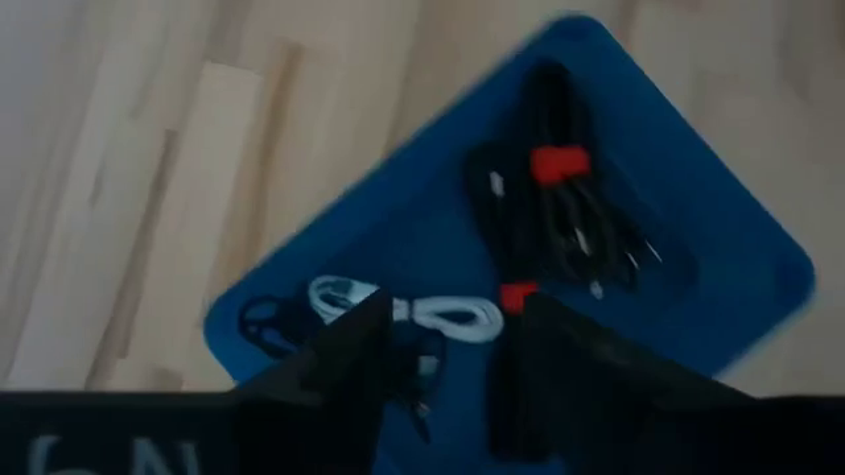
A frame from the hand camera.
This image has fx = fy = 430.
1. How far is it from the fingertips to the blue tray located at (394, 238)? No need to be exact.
The fingertips are 7 inches from the blue tray located at (394, 238).
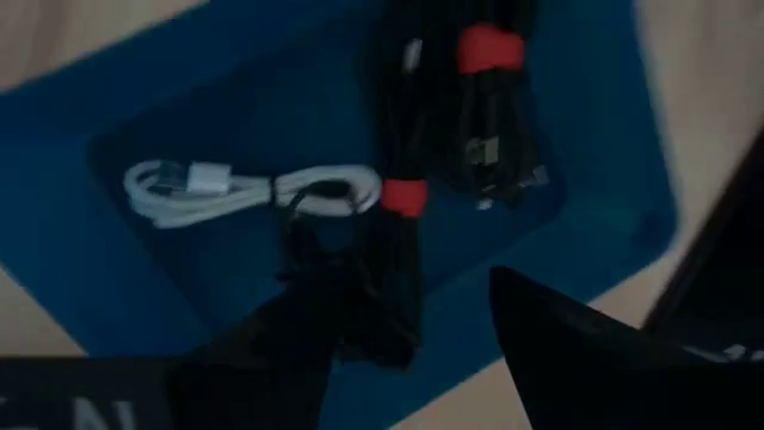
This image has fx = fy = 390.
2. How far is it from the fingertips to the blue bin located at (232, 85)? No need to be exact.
The fingertips are 6 inches from the blue bin located at (232, 85).
